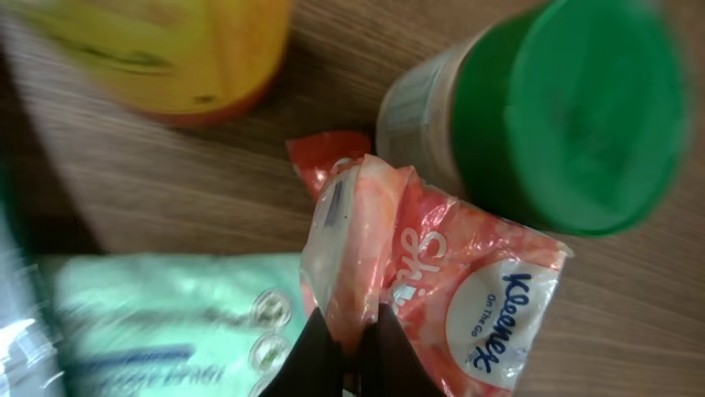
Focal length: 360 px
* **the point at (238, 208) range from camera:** 14.5 cm
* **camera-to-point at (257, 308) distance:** 12.6 cm
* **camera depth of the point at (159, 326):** 11.9 cm
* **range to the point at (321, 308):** 8.2 cm
